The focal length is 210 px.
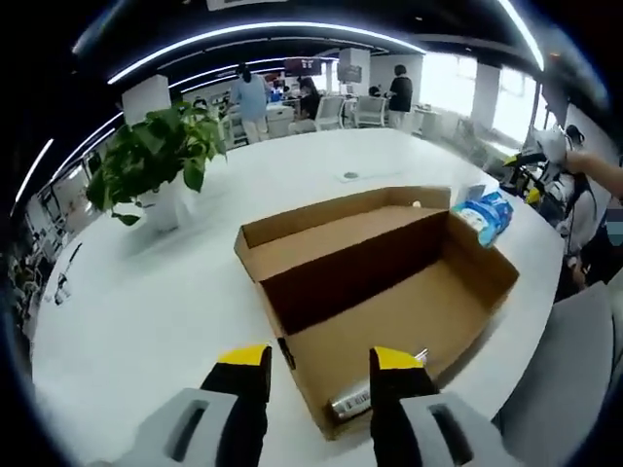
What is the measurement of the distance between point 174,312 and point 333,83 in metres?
4.42

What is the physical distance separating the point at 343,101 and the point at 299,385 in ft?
8.96

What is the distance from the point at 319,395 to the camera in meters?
0.18

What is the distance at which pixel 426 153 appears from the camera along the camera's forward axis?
73.9 cm

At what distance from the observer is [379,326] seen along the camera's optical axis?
0.791ft

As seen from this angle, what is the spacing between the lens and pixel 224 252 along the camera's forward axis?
0.35 metres

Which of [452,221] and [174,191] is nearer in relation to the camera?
[452,221]

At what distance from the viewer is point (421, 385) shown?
0.07 m

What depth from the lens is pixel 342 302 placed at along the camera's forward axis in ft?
0.86

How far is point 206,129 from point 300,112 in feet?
8.11

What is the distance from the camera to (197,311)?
0.26 m

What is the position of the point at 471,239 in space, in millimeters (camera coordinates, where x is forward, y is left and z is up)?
(244, -223, 20)

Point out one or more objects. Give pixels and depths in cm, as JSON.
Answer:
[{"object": "shoe box", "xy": [380, 282], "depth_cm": 28.3}]

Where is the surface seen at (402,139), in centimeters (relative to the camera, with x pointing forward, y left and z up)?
(87.6, -41.8, 58.1)

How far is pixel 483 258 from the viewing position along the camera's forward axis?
0.23 metres

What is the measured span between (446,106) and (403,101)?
1740 mm

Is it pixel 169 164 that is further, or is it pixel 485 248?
pixel 169 164
